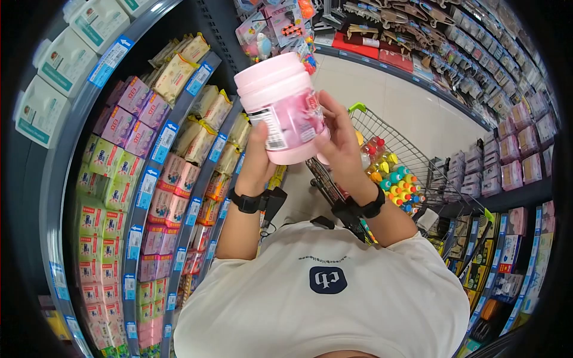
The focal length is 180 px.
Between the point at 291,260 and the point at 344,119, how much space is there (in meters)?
0.253

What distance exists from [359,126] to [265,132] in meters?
0.866

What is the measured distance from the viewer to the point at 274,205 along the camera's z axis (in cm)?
34.6

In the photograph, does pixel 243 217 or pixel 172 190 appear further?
pixel 172 190

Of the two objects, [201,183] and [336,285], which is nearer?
[336,285]

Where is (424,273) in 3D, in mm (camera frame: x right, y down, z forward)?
(211, 147, 192)

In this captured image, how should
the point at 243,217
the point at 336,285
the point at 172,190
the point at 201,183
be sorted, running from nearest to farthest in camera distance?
the point at 336,285 < the point at 243,217 < the point at 172,190 < the point at 201,183

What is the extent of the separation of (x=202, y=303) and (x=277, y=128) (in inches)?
10.76

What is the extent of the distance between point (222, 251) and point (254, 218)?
10.7 cm

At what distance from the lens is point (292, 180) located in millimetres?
1546

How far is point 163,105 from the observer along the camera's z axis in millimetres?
320

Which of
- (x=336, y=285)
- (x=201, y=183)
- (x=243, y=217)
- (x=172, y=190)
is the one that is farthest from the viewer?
(x=201, y=183)

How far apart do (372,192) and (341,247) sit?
0.139m

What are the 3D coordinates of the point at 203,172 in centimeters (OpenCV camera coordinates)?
(-26.6, -1.4, 55.0)

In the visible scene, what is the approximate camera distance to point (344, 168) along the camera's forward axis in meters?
0.236

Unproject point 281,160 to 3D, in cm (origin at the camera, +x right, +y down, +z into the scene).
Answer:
(-0.7, -2.4, 27.0)

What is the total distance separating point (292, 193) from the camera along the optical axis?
5.068 feet

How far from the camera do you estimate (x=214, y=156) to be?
1.871ft

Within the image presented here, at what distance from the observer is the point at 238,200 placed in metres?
0.327

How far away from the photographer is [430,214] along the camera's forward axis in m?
0.687

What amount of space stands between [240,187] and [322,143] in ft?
0.529

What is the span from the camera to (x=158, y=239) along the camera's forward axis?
0.413 metres
